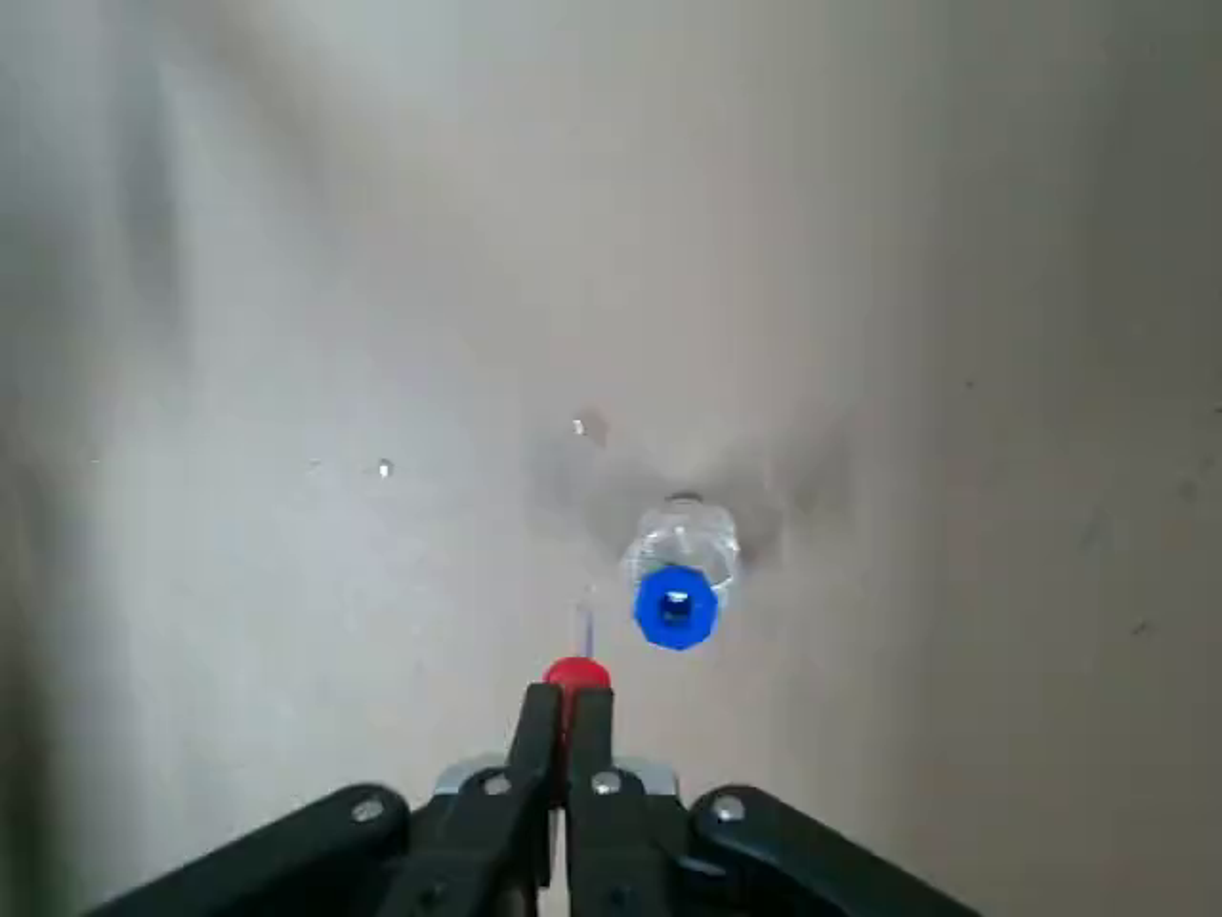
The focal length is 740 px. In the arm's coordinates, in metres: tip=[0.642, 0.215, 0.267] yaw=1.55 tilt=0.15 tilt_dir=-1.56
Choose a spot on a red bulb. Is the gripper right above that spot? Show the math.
Red bulb: at (573, 671)
Spot straight below the gripper: (664, 518)
Gap right in the picture ≈ 0.001 m
Gap up in the picture ≈ 0.011 m, after correcting for the viewing angle (in raw pixels, the point is below the landing spot)
Picture right, in the arm's axes = (cos(yaw), sin(yaw)) = (cos(1.55), sin(1.55)) = (0.021, 1.000)
Picture up, in the arm's axes = (-sin(yaw), cos(yaw)) = (-1.000, 0.021)
Move = gap right · picture right + gap up · picture up = 0.001 · (0.021, 1.000) + 0.011 · (-1.000, 0.021) = (-0.011, 0.001) m
Target = tip + move = (0.642, 0.215) + (-0.011, 0.001) = (0.631, 0.216) m
Distance to move = √((-0.011)² + 0.001²) = 0.011 m
Lined up (within 0.02 m)? 0.011 < 0.02, so yes
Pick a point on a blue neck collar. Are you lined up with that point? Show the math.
Blue neck collar: at (671, 606)
Spot straight below the gripper: (664, 518)
Gap right in the picture ≈ 0.009 m
Gap up in the picture ≈ -0.028 m
Picture right, in the arm's axes = (cos(yaw), sin(yaw)) = (cos(1.55), sin(1.55)) = (0.021, 1.000)
Picture up, in the arm's axes = (-sin(yaw), cos(yaw)) = (-1.000, 0.021)
Move = gap right · picture right + gap up · picture up = 0.009 · (0.021, 1.000) + (-0.028) · (-1.000, 0.021) = (0.028, 0.008) m
Target = tip + move = (0.642, 0.215) + (0.028, 0.008) = (0.670, 0.223) m
Distance to move = √(0.028² + 0.008²) = 0.029 m
Lined up (within 0.02 m)? 0.029 ≥ 0.02, so no
